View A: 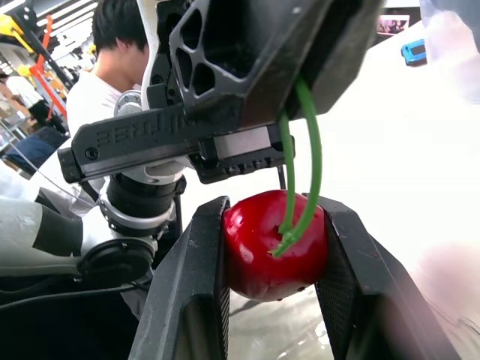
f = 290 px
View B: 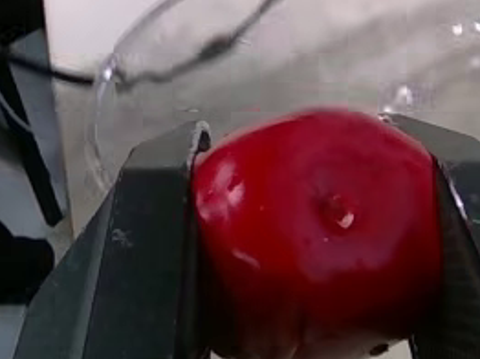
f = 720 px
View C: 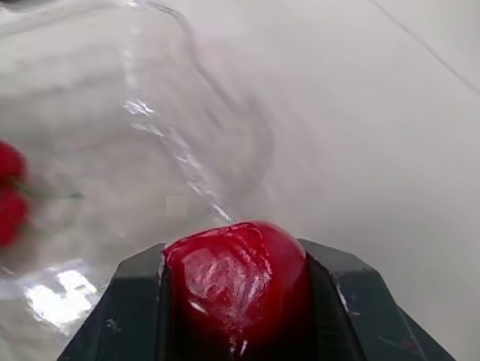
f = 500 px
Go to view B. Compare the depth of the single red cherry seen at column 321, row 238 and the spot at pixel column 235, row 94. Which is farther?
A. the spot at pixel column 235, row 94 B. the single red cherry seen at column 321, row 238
A

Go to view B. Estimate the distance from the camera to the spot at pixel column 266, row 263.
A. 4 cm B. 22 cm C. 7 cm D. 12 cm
C

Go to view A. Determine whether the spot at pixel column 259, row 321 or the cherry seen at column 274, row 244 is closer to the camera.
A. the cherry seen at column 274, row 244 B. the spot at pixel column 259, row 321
A

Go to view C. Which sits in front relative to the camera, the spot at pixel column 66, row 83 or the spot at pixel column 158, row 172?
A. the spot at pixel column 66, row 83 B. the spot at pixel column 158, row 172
B

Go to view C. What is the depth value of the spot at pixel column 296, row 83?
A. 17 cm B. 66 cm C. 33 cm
C

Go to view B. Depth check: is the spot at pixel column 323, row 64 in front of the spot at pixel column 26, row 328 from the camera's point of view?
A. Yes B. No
B

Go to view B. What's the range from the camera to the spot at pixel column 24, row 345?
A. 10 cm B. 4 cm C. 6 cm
C

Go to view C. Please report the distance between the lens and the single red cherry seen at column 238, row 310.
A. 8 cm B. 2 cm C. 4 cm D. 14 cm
A

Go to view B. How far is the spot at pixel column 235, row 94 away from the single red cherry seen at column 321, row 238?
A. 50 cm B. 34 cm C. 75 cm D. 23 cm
D

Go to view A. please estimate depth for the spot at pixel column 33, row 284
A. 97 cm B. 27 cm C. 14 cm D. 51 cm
B

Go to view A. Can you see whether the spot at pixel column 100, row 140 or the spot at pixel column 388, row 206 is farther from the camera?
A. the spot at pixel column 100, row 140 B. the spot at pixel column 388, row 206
B

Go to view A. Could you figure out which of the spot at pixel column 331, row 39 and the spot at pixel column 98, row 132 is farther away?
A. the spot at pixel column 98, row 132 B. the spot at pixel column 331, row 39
A

